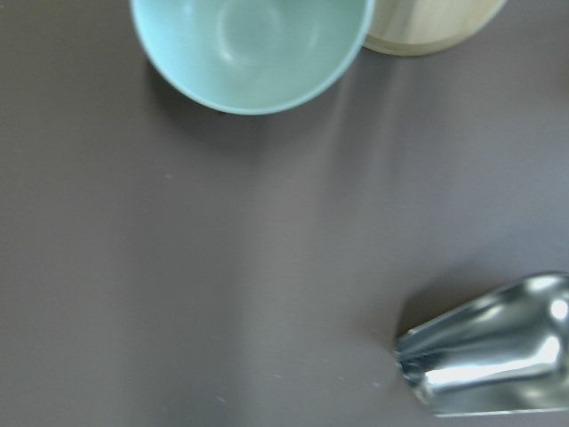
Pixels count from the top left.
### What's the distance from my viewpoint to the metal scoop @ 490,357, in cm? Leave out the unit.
28.9

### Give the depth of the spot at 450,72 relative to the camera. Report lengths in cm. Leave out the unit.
28.8

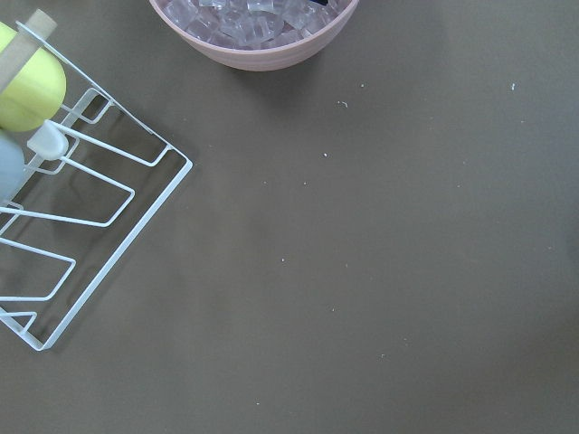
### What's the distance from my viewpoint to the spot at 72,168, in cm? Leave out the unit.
42.2

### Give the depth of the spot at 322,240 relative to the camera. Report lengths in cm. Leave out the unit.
40.1

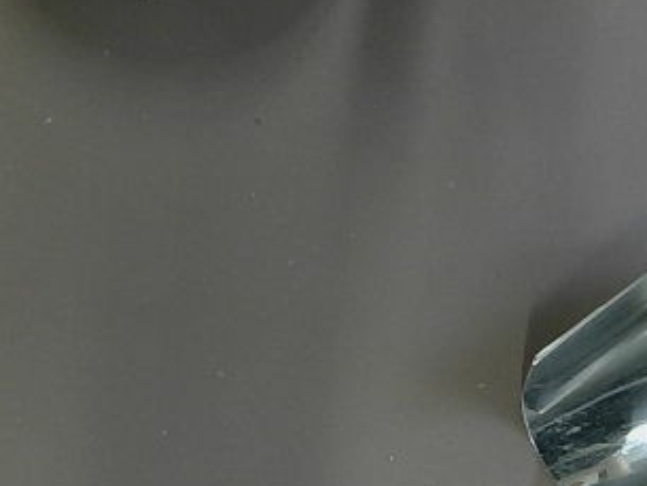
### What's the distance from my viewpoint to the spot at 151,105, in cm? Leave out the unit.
38.7

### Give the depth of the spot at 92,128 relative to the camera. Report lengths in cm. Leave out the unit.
38.9

